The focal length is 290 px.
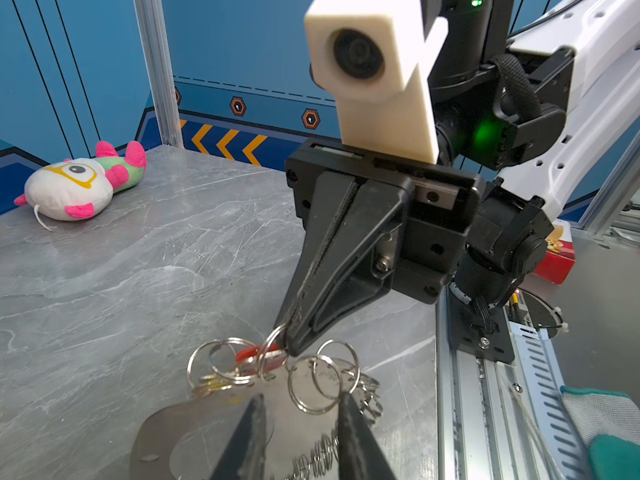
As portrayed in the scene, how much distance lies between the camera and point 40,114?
521 mm

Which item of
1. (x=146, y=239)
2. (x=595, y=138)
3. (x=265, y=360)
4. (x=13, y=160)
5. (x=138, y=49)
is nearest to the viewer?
(x=265, y=360)

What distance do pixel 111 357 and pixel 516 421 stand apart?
420 millimetres

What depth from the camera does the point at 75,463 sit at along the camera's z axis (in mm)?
228

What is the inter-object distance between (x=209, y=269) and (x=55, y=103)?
47.2 cm

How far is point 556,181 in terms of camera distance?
1.055 ft

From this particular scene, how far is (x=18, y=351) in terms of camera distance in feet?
0.959

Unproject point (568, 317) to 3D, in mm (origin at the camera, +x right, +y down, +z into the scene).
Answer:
(338, 99, 427)

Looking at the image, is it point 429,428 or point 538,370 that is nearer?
point 429,428

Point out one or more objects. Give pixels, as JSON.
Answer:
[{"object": "flat grey metal plate", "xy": [184, 420]}]

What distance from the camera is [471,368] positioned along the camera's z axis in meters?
0.347

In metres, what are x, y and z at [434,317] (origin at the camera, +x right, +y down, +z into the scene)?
(0.149, 0.096, 0.400)

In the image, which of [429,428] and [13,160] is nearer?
[429,428]

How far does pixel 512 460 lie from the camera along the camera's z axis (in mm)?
278

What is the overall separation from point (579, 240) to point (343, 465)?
0.706 metres

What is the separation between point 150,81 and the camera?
738 mm

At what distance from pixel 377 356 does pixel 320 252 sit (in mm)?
250

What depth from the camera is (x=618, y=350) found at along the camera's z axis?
1.282 ft
